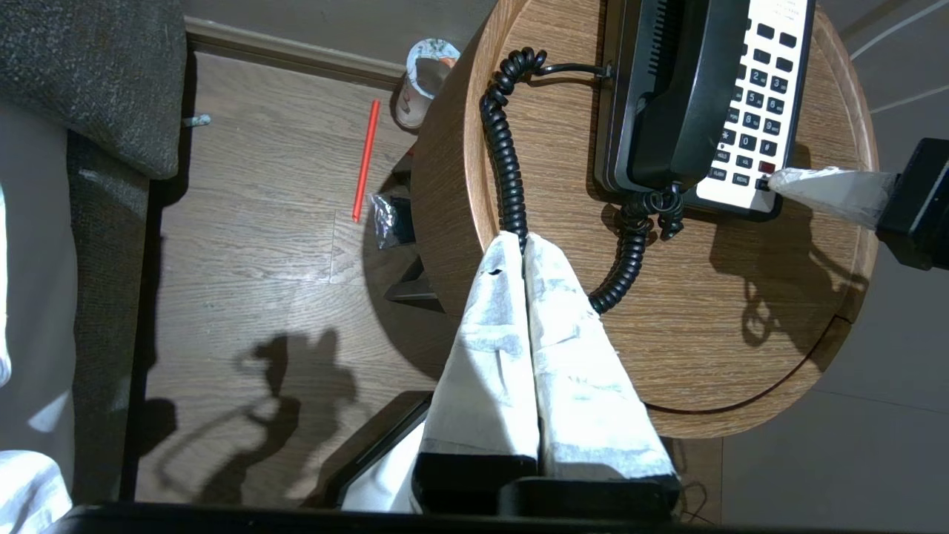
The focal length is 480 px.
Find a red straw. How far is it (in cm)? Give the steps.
Position in the image: (365, 159)
Opposite edges: (354, 221), (377, 99)
Size in the image = √((377 - 354)² + (221 - 99)²) = 124 px
Real size ≈ 24.1 cm
Depth = focal length × real size / size in the image = 480 × 24.1 / 124 = 93.3 cm
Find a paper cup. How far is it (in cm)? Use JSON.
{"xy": [422, 78], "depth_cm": 77.0}
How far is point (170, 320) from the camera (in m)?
0.774
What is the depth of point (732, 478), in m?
1.105
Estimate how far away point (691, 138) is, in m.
0.298
